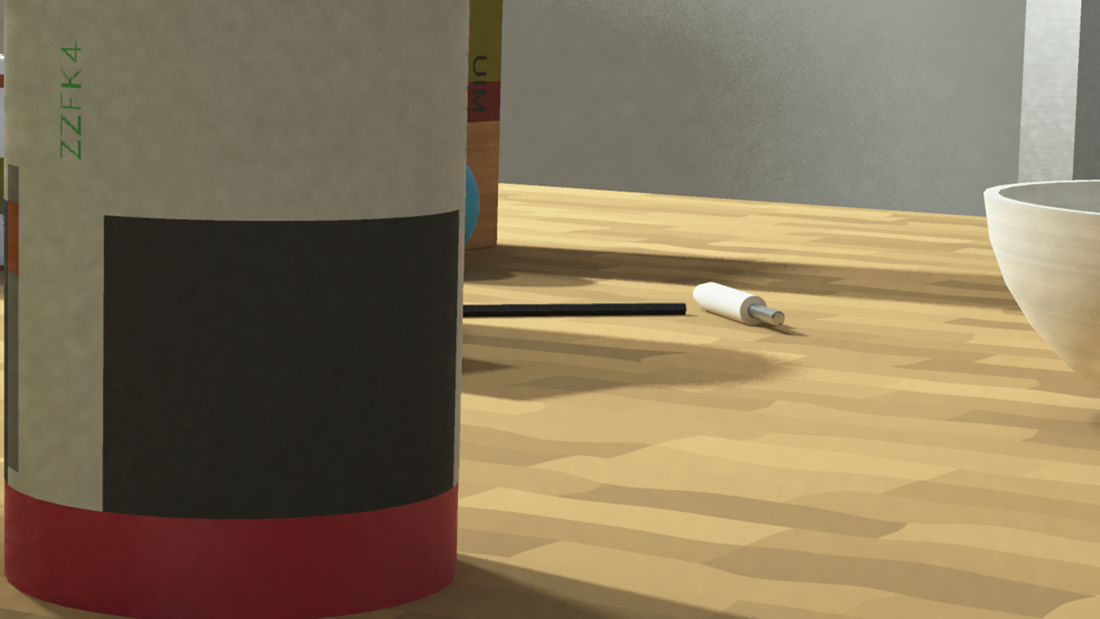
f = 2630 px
Tell me whether the surface at [1076, 1] is closer to the camera than the surface at [700, 408]. (Y/N)
N.
depth of the plug at [736, 305]
Answer in centimeters.
Approx. 72.9cm.
How far is the surface at [373, 18] from me, looking through this camera in centimeters?
Approx. 37.3cm.
